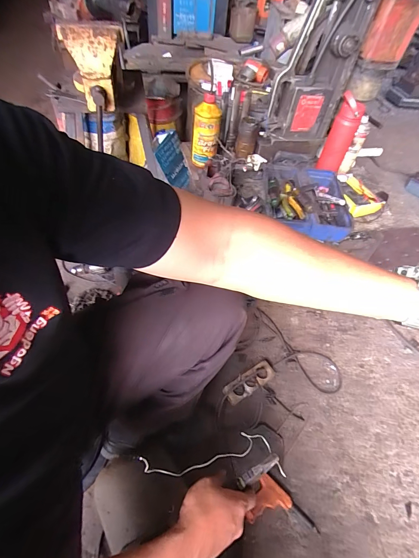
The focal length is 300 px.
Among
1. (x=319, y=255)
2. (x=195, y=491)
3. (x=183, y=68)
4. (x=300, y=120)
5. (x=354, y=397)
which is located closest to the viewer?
(x=319, y=255)

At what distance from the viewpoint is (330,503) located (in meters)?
0.73

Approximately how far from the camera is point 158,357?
50.1cm

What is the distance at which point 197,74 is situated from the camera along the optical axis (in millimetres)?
1321

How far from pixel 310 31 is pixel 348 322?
91.6 centimetres

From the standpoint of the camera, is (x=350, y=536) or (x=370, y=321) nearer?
(x=350, y=536)

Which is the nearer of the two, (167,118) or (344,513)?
(344,513)

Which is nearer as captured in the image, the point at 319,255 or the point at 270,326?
the point at 319,255

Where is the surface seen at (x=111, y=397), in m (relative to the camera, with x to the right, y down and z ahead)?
(-0.155, 0.187, 0.474)

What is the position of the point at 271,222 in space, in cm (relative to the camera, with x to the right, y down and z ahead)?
(6.6, -6.0, 31.6)

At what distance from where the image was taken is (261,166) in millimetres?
1041

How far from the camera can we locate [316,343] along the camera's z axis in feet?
3.31

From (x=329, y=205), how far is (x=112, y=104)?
668 millimetres

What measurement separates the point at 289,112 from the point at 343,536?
3.937 feet

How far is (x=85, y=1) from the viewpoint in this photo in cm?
66.9

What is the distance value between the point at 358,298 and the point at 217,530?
1.093 ft

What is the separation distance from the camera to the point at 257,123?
1003 mm

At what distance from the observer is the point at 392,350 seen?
102.1 cm

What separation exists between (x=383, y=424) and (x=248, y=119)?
102.7 centimetres

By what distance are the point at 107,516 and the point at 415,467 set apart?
0.78 meters

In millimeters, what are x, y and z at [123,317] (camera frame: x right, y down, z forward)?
(-144, 65, 501)

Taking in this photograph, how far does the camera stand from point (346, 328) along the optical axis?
1060mm

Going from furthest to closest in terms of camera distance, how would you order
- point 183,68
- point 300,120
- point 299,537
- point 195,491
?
point 183,68, point 300,120, point 299,537, point 195,491
